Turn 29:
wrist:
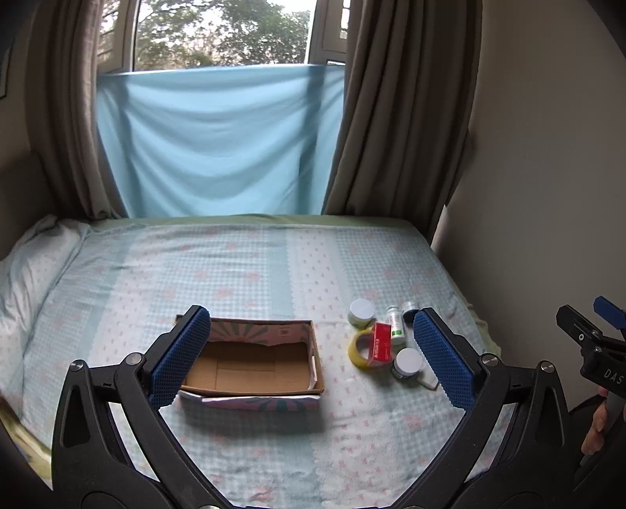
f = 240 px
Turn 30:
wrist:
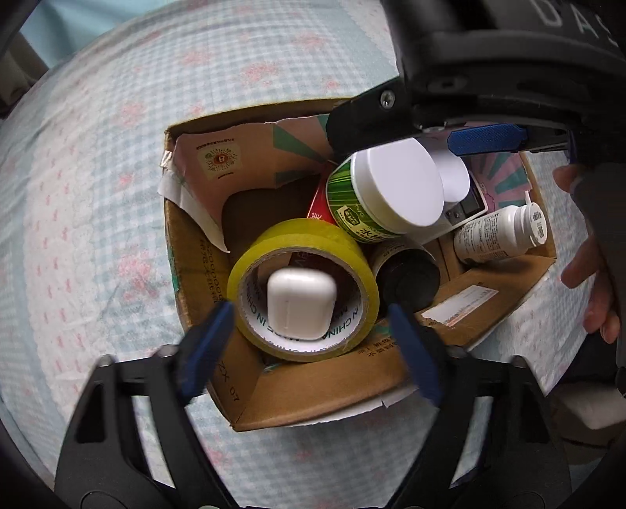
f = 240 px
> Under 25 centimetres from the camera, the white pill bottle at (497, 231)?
yep
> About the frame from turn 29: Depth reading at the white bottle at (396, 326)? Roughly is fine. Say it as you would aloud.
sixty-two centimetres
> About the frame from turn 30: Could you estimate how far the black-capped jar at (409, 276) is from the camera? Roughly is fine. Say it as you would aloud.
sixteen centimetres
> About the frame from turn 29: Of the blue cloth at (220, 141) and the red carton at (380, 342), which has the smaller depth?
the red carton
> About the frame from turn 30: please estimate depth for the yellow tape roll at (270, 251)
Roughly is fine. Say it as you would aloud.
twelve centimetres
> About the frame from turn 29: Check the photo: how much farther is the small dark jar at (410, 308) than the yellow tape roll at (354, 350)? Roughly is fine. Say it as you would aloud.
thirteen centimetres
